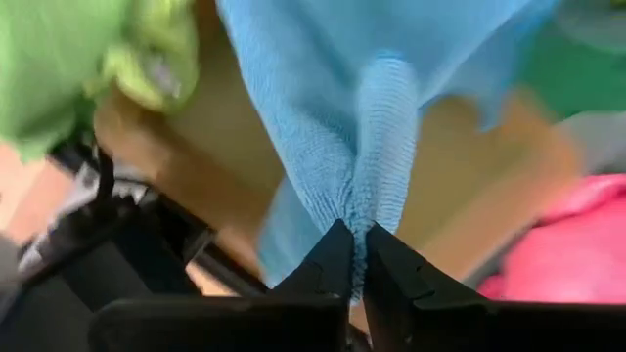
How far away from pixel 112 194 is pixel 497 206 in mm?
265

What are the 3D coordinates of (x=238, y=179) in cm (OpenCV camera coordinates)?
(-6.5, 0.0, 26.7)

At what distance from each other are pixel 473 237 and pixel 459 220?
26 millimetres

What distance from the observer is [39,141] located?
212 mm

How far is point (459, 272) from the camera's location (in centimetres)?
21.9

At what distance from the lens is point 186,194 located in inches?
9.00

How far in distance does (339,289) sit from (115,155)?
0.664 ft

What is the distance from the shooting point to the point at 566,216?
0.790 feet

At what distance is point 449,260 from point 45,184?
34.9 centimetres

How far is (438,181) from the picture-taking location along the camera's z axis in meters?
0.263

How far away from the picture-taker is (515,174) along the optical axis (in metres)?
0.231

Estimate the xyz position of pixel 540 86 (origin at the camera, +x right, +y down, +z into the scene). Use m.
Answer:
(0.170, -0.070, 0.238)

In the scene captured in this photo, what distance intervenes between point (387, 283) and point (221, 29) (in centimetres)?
22.7

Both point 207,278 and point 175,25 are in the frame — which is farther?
point 207,278

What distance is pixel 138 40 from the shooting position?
0.154 metres

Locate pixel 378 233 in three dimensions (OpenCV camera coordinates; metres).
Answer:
(0.018, 0.015, 0.090)

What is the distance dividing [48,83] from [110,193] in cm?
8.1

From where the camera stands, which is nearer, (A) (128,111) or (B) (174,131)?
(A) (128,111)

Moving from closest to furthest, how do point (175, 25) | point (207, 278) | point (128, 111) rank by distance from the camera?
point (175, 25), point (128, 111), point (207, 278)

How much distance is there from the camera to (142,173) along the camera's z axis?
0.213 m

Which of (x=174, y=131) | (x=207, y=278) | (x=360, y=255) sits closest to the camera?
(x=360, y=255)

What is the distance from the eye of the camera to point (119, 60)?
15.3 centimetres
